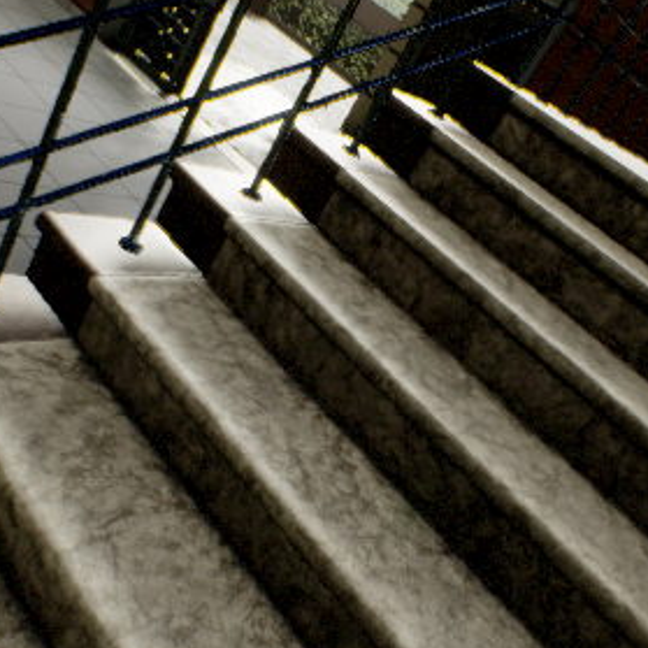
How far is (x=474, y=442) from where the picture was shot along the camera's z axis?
1.41 metres

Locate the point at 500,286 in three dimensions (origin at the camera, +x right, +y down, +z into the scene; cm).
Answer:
(41, -8, 173)

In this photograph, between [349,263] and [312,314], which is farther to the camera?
[349,263]

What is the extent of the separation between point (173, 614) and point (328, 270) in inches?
33.7

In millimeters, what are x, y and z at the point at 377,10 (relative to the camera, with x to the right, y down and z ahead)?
(2384, -13859, 33281)

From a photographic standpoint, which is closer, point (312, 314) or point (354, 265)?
point (312, 314)

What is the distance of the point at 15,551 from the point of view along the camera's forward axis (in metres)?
1.28

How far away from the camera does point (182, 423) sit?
1439 millimetres

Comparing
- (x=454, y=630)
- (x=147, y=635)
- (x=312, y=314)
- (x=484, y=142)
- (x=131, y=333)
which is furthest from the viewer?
(x=484, y=142)

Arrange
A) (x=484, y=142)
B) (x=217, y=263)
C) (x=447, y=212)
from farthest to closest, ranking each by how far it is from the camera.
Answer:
(x=484, y=142), (x=447, y=212), (x=217, y=263)

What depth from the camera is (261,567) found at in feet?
4.36

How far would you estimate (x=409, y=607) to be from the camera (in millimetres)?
1206

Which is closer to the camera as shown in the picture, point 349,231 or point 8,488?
point 8,488

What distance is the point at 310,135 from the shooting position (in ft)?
6.45

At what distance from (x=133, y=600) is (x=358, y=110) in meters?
11.9

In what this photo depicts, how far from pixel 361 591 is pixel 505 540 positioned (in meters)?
0.33

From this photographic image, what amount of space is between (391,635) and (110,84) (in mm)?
5920

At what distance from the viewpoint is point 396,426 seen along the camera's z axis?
1.49m

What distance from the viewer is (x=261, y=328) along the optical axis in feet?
5.56

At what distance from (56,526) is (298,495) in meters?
0.40

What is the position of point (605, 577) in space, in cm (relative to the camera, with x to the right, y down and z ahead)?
(48, 43, 125)

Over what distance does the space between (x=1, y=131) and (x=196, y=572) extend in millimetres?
3881

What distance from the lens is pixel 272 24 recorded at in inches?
752
